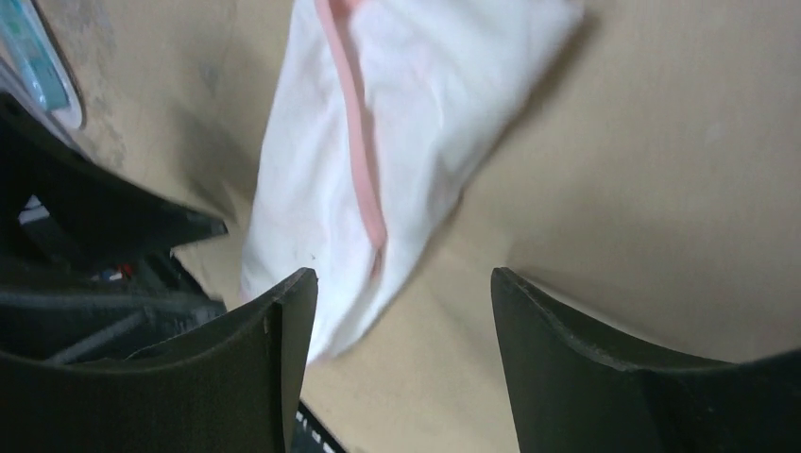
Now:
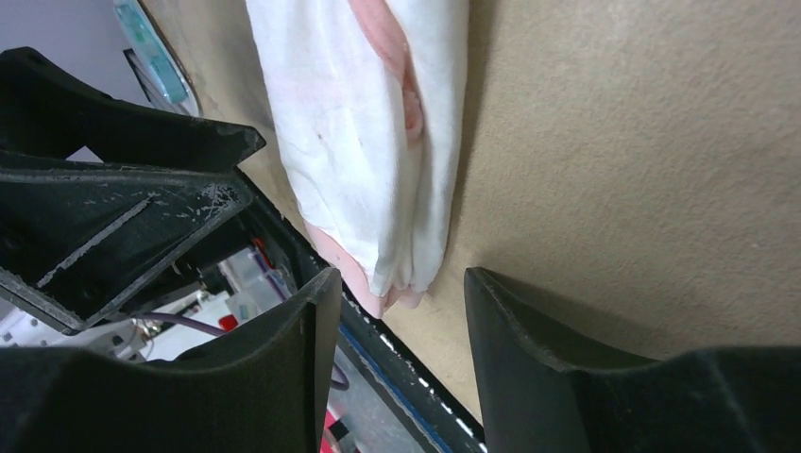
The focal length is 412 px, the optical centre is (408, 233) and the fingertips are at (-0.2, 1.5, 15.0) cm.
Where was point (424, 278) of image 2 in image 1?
[339, 348]
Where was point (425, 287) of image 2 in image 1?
[337, 353]
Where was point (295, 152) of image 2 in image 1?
[264, 256]
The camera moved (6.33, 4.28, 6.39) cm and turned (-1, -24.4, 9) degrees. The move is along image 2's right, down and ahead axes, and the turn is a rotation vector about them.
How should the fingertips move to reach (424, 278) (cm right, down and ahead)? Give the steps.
Same point in image 1: (339, 348)
Lens distortion: small
With the camera's turn undone = (339, 348) rotated by (1, 24.4, -9) degrees = (536, 339)
Parallax in x = 536 - 424 = 112 px
Pixels from centre = 536 - 408 = 128 px
Depth = (focal length × move right - pixels from centre × move ahead) / parallax = (412 × 6.33 - 128 × 6.39) / 112 = (2607.96 - 817.92) / 112 = 1790.04 / 112 = 16.0 cm
Right of the camera = (x - centre x) × depth / focal length = (424 - 408) × 16.0 / 412 = 0.6 cm
Down from the camera = (y - centre y) × depth / focal length = (278 - 233) × 16.0 / 412 = 1.7 cm
Offset = (right, down, depth) - fingertips = (0.6, 1.7, 16.0) - (-0.2, 1.5, 15.0) = (0.8, 0.2, 1.0) cm
Between the fingers? yes
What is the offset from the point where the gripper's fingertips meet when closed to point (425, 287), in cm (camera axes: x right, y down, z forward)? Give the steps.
Same point in image 1: (337, 353)
Lens distortion: small
With the camera's turn undone = (337, 353) rotated by (1, 24.4, -9) degrees = (535, 344)
Parallax in x = 535 - 425 = 110 px
Pixels from centre = 535 - 408 = 127 px
Depth = (focal length × move right - pixels from centre × move ahead) / parallax = (412 × 6.33 - 127 × 6.39) / 110 = (2607.96 - 811.53) / 110 = 1796.43 / 110 = 16.3 cm
Right of the camera = (x - centre x) × depth / focal length = (425 - 408) × 16.3 / 412 = 0.7 cm
Down from the camera = (y - centre y) × depth / focal length = (287 - 233) × 16.3 / 412 = 2.1 cm
Offset = (right, down, depth) - fingertips = (0.7, 2.1, 16.3) - (-0.2, 1.5, 15.0) = (0.9, 0.6, 1.3) cm
Between the fingers? maybe
